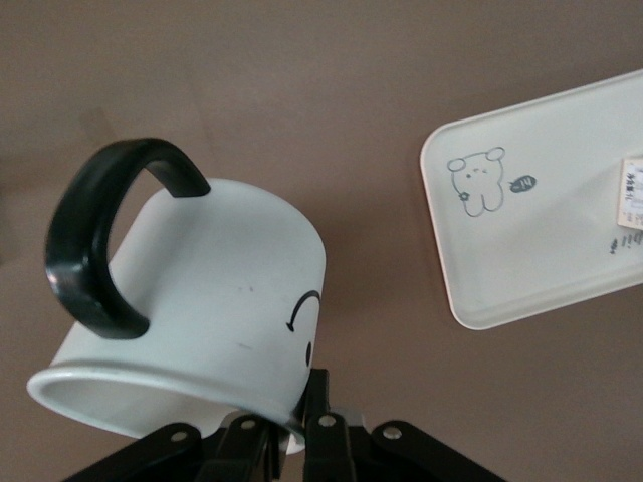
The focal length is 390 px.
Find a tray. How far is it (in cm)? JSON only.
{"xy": [523, 178], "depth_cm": 39.2}
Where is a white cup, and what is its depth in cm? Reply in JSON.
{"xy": [222, 266], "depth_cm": 12.2}
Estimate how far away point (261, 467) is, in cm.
10.5
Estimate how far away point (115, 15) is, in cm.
33.1
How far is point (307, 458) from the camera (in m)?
0.09
